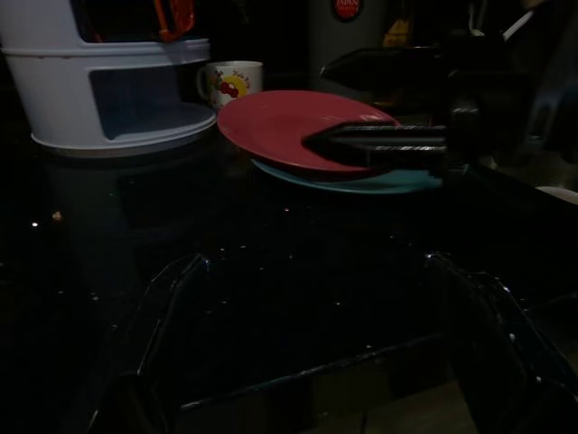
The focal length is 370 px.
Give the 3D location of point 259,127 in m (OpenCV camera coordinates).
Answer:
(-0.043, -0.102, 0.445)

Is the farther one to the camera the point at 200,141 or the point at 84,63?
the point at 200,141

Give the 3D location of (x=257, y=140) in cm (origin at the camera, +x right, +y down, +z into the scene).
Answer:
(-4.1, -7.9, 41.0)

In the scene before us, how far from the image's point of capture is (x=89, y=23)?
38.6cm

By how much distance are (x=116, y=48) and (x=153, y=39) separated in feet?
0.133

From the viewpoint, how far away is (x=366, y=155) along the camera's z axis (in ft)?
0.769

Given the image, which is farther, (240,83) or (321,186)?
(240,83)

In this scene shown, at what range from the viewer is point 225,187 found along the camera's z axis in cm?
34.9

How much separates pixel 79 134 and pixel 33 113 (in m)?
0.063

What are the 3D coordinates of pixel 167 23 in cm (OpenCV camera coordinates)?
(-13.5, -19.9, 38.7)

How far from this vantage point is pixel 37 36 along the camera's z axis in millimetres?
365

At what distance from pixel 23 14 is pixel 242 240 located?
0.324 metres

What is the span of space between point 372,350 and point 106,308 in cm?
14.7

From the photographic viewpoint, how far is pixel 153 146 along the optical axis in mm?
439

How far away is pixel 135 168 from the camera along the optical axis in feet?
1.296

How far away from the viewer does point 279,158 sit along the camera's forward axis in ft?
1.108

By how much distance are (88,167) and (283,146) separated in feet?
0.700

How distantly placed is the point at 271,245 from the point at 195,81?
438mm

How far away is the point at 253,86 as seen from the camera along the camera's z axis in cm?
54.0

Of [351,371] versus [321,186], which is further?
[321,186]

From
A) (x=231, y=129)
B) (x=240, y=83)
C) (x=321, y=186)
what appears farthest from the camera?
(x=240, y=83)

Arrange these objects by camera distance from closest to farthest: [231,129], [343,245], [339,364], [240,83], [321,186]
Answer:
[339,364], [343,245], [321,186], [231,129], [240,83]

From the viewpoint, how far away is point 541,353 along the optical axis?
67mm
